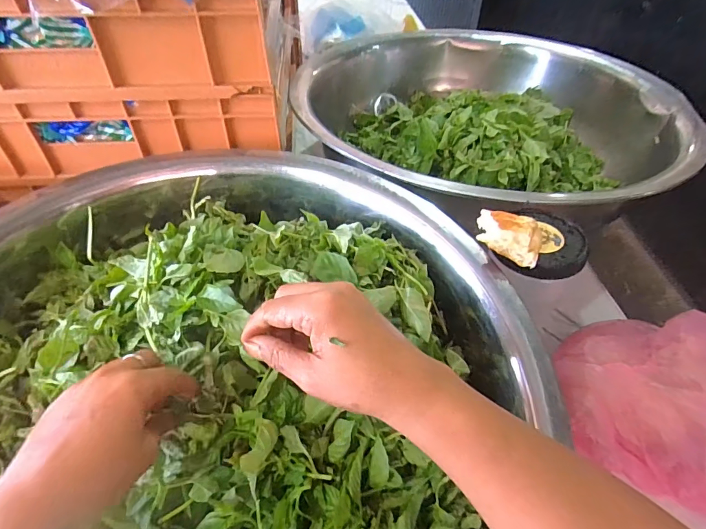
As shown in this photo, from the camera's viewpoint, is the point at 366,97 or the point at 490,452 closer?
the point at 490,452

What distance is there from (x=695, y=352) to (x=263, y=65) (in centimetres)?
56.0

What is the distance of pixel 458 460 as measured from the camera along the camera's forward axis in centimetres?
24.2

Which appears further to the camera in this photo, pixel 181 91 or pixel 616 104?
pixel 616 104

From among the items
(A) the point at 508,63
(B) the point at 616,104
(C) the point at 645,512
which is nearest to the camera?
(C) the point at 645,512

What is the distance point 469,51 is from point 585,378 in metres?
0.702

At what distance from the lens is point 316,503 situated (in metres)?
0.310

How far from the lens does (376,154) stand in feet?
2.293

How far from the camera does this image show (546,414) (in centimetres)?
31.7

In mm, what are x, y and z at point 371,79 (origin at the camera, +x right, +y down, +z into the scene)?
(34, -338, 770)

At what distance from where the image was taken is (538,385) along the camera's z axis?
0.331m

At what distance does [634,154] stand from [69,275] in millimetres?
823

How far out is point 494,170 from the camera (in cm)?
59.4

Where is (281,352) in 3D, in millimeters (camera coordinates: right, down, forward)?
(-46, 57, 275)

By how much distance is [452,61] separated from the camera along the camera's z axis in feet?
2.885

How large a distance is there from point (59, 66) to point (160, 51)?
0.118 metres

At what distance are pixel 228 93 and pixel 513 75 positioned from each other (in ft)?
2.026

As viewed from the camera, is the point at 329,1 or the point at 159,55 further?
the point at 329,1

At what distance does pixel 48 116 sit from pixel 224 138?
21.2 cm

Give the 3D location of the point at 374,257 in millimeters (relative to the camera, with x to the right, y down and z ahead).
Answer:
(21, -6, 412)

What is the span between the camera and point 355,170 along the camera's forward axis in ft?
1.593

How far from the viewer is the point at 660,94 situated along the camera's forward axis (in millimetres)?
676

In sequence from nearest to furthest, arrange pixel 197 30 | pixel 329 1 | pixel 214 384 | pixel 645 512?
pixel 645 512, pixel 214 384, pixel 197 30, pixel 329 1
